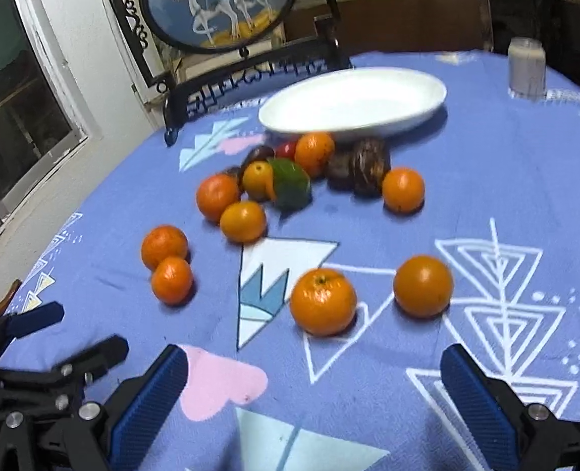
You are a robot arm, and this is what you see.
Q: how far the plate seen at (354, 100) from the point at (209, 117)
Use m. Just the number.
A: 0.30
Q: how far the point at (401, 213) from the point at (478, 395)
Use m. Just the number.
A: 0.19
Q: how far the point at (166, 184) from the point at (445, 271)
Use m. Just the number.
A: 0.38
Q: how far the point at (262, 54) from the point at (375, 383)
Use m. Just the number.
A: 0.60
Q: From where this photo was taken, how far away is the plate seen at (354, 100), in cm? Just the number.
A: 44
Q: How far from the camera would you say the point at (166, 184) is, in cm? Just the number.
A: 42
